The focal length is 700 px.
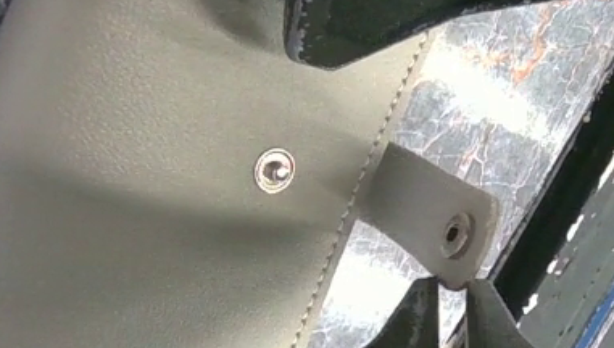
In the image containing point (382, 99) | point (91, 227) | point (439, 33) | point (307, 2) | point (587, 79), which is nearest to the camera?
point (307, 2)

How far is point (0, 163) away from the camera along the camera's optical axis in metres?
0.117

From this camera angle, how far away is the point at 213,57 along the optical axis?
0.126m

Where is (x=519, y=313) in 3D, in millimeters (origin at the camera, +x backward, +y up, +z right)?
(-255, -53, 81)

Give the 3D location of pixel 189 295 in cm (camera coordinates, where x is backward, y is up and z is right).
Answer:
(-13.7, -2.3, -2.1)

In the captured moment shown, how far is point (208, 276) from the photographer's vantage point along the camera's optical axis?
0.139 m

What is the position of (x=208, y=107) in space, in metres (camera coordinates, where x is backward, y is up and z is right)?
(-0.129, 0.011, -0.016)

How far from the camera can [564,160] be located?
0.239 metres

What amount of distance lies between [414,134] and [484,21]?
35 millimetres

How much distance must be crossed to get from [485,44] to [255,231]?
0.281ft

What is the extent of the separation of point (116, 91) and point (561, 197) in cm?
17.5

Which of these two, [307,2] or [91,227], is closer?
[307,2]

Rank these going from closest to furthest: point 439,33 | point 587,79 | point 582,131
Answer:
1. point 439,33
2. point 587,79
3. point 582,131

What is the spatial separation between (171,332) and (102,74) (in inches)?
1.94

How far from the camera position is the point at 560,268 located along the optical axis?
258 mm

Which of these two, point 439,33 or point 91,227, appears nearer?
point 91,227

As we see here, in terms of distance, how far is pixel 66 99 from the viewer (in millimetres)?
117

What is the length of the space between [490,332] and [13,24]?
85 millimetres

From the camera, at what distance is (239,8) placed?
12.5 centimetres

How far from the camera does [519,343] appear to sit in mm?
100

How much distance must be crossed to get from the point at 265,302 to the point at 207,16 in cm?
5.8

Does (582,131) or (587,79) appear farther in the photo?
(582,131)

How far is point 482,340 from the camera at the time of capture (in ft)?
0.331
